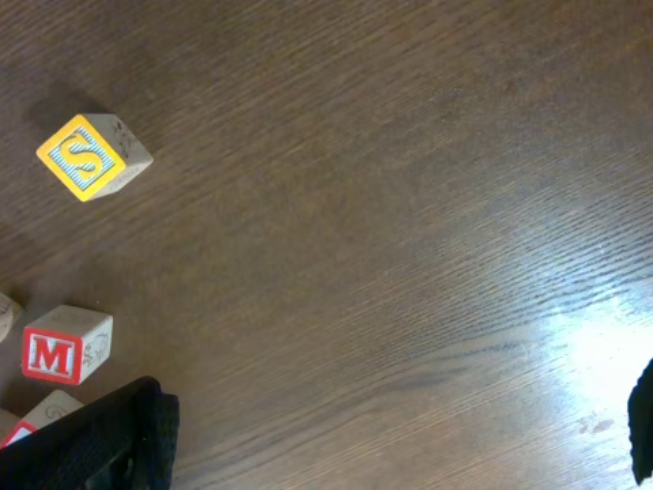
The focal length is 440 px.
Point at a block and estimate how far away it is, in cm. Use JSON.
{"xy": [94, 154], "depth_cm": 20.5}
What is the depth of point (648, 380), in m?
0.09
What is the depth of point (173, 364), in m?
0.27
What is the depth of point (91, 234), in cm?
24.7
